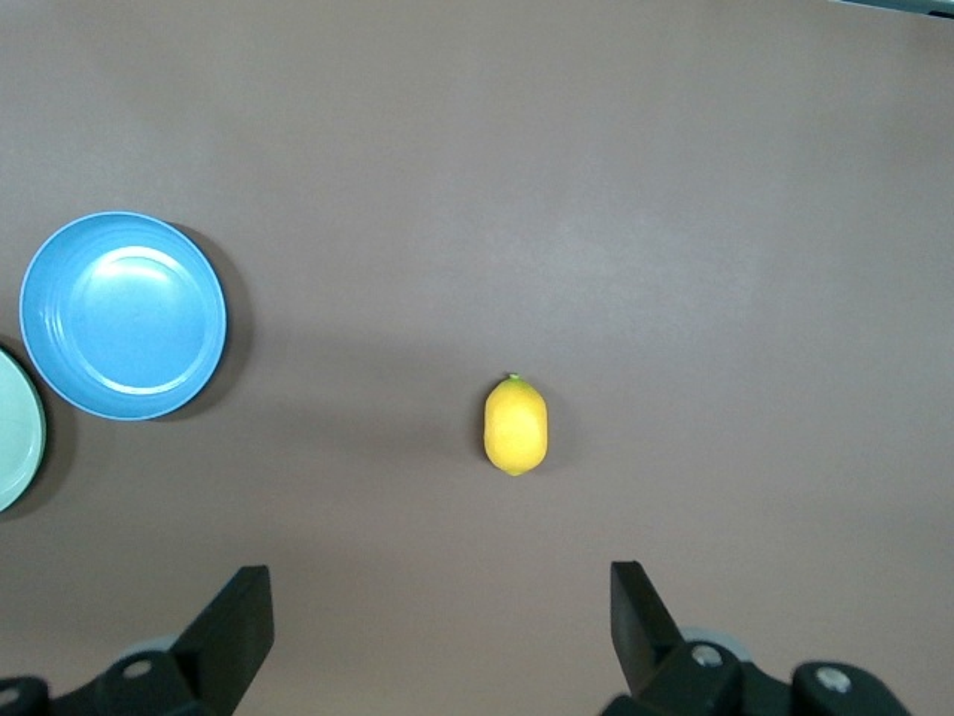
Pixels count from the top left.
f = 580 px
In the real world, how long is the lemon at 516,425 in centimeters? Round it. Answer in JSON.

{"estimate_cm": 9}

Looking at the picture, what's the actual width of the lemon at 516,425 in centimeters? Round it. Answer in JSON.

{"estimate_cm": 6}

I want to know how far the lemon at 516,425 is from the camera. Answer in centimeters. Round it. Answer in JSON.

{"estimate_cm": 51}

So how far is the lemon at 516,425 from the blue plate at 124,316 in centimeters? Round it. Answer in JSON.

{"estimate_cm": 39}

